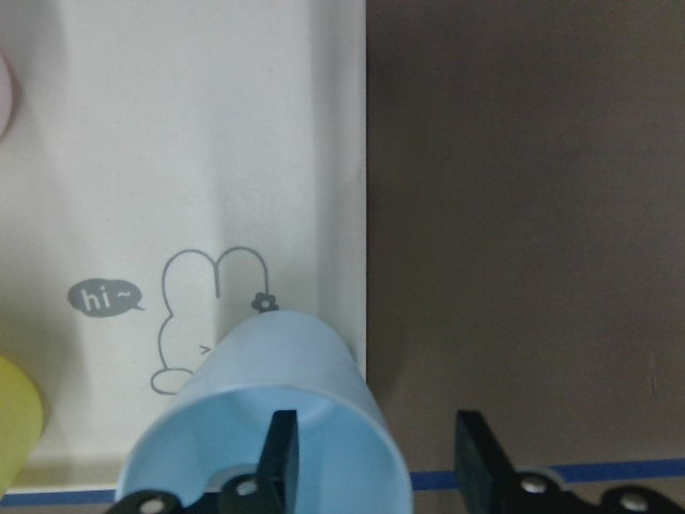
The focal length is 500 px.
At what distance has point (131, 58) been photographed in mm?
177

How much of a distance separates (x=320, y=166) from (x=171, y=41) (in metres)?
0.068

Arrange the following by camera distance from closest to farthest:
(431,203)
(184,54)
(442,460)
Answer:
(184,54)
(431,203)
(442,460)

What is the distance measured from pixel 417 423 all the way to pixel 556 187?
11.8 centimetres

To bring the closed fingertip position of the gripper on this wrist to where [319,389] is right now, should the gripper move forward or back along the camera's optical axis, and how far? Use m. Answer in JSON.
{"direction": "back", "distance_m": 0.035}

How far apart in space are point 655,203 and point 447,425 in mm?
129

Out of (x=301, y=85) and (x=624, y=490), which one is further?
(x=301, y=85)

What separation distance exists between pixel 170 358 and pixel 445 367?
0.117 m

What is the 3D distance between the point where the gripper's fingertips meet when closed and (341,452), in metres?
0.029

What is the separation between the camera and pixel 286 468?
12.3cm

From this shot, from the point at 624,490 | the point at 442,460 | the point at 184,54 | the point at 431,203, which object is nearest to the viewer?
the point at 624,490

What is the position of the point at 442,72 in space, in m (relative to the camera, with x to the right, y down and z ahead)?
(0.037, -0.070, 0.187)

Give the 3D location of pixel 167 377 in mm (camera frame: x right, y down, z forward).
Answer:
(-74, 50, 208)

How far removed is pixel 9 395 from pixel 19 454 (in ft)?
0.073

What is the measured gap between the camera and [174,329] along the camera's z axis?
0.203 metres

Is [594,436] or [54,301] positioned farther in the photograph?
[594,436]

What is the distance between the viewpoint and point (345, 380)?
141mm

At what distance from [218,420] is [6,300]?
96 mm

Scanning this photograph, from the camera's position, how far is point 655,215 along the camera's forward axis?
8.12 inches

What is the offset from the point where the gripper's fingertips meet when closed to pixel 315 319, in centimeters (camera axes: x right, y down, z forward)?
(-2.4, -3.3, 3.8)

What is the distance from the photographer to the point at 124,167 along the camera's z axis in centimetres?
18.6

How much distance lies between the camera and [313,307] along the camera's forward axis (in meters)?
0.204

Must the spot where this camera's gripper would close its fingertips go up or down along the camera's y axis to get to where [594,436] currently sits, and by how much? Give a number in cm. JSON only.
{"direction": "down", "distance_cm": 2.5}

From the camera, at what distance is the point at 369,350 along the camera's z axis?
0.213 meters

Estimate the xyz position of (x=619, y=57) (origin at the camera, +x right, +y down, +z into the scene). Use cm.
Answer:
(10.5, -7.7, 19.0)

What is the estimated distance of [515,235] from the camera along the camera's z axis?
0.671ft

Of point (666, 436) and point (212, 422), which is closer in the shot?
point (212, 422)
